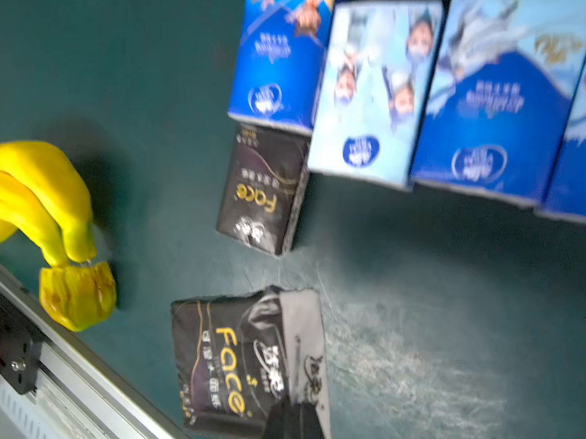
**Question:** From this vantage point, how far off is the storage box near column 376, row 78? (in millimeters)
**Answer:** Around 161 mm.

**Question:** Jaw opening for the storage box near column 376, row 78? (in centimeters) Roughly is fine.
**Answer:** Around 5 cm.

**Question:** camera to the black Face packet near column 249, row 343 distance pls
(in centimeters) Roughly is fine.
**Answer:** Around 10 cm.

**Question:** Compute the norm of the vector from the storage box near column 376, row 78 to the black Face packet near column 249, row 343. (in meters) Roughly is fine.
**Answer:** Around 0.13 m.

